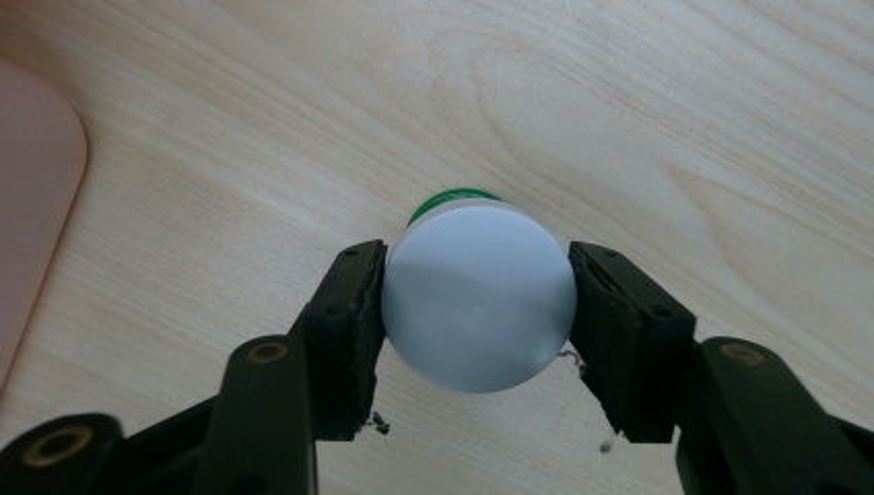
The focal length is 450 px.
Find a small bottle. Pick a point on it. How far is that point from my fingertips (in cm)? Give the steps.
Where the fingertips would meet: pixel (471, 273), depth: about 11.2 cm
Small bottle: pixel (477, 285), depth: about 8.3 cm
Ahead = object depth - fingertip depth = 8.3 - 11.2 = -2.9 cm
Right of the fingertips: about -0.1 cm
Down from the fingertips: about 0.1 cm
Distance = sqrt(ahead^2 + right^2 + down^2) = sqrt((-2.9)^2 + (-0.1)^2 + 0.1^2) = 2.9 cm
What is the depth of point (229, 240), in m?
0.144
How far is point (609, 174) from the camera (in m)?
0.140
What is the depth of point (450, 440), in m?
0.159
